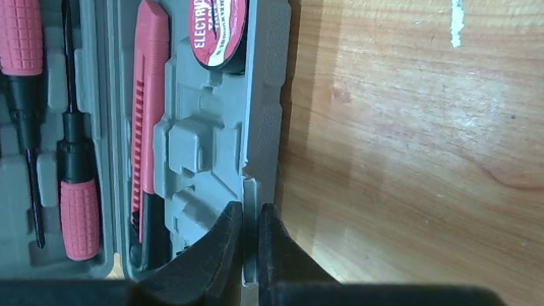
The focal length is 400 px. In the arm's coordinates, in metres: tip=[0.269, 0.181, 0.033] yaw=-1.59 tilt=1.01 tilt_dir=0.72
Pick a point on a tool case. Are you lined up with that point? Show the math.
Tool case: pixel (218, 132)
Where the gripper would land if lowered straight down: (297, 200)
Offset right in the picture ~ -0.033 m
Offset up in the picture ~ 0.026 m
Picture right, in the arm's axes = (cos(yaw), sin(yaw)) = (cos(-1.59), sin(-1.59)) = (-0.019, -1.000)
Picture up, in the arm's axes = (-sin(yaw), cos(yaw)) = (1.000, -0.019)
Move = offset right * picture right + offset up * picture up = -0.033 * (-0.019, -1.000) + 0.026 * (1.000, -0.019) = (0.027, 0.033) m
Goal = tip + move = (0.269, 0.181) + (0.027, 0.033) = (0.296, 0.214) m
Length of the move = sqrt(0.027**2 + 0.033**2) = 0.043 m
Lined up (within 0.02 m)? 0.043 >= 0.02, so no
